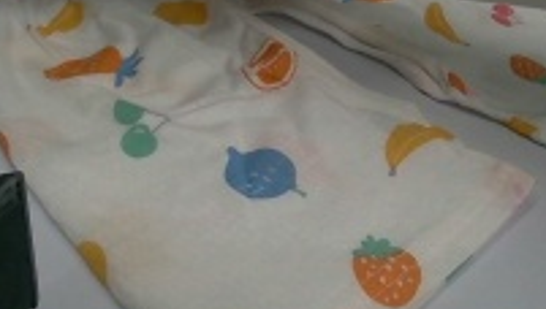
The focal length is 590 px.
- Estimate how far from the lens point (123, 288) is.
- Maybe 17.7 cm.
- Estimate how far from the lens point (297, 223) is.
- Maybe 20.9 cm.
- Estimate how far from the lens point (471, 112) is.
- Maybe 28.5 cm.
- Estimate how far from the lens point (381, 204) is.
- Maybe 22.3 cm.
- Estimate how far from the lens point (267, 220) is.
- Maybe 20.8 cm.
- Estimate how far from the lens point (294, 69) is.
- Maybe 27.5 cm.
